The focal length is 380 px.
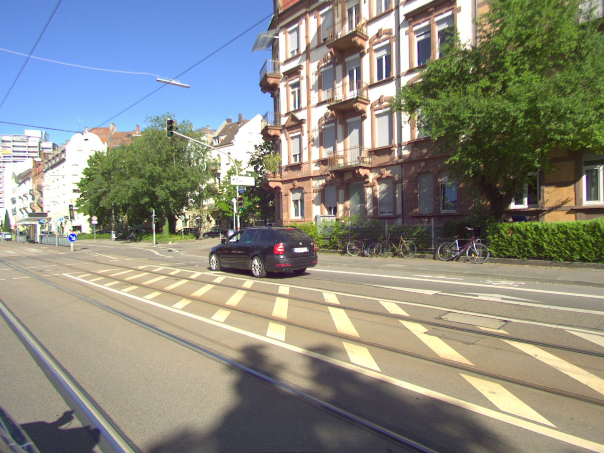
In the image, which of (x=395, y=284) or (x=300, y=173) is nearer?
(x=395, y=284)

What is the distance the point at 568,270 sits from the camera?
34.8 ft

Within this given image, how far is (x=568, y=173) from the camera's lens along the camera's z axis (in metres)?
15.0

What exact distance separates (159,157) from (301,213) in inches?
970

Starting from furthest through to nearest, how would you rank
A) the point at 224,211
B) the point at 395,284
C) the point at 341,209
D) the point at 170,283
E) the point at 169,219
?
the point at 224,211, the point at 169,219, the point at 341,209, the point at 170,283, the point at 395,284

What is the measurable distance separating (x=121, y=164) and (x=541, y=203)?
36006mm

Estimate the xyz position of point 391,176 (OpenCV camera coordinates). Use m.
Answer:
(4.87, -2.69, 20.70)

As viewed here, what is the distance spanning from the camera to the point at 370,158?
21.6 meters

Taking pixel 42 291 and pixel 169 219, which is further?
pixel 169 219

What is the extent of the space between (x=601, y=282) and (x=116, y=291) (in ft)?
37.9

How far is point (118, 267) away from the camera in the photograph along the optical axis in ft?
56.8

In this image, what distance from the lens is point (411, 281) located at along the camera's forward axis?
1010 cm

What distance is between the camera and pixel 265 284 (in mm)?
10153

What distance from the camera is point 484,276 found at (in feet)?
33.6

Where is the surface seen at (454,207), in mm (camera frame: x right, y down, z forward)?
(7499, -922, 18741)

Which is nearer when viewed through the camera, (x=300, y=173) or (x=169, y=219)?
(x=300, y=173)

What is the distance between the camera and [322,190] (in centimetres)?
2437

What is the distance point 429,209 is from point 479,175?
239 inches

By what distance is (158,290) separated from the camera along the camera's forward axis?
388 inches

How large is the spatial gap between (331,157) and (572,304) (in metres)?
17.1

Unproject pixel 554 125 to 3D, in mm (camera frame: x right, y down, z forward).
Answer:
(6728, -2616, 10191)

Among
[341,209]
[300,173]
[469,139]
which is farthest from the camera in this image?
[300,173]

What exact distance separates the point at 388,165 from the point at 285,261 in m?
12.7
